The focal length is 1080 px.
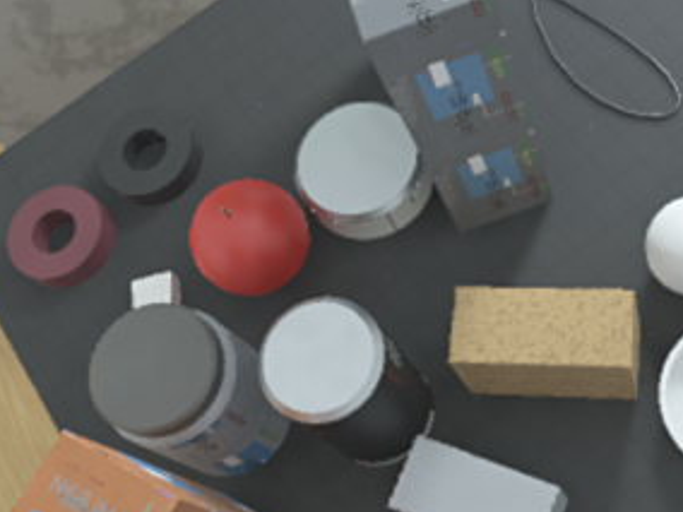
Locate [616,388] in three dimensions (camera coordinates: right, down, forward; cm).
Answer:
(15.5, 7.4, 59.2)

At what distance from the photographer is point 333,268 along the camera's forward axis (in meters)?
0.702

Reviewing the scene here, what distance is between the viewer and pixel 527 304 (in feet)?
1.905

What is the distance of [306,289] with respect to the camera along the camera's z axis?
2.302 feet

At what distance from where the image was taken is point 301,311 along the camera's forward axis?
1.836 feet

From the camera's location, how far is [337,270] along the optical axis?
70.0 centimetres

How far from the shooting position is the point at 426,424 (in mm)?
629

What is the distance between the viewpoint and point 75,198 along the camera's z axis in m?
0.757

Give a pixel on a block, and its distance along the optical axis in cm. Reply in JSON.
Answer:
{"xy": [479, 501], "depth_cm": 57.6}

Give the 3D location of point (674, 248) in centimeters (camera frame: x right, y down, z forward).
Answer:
(18.5, -0.4, 58.4)

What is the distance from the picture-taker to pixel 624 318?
0.561m

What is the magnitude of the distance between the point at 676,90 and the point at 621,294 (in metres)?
0.176

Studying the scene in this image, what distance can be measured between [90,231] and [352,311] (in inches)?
10.20
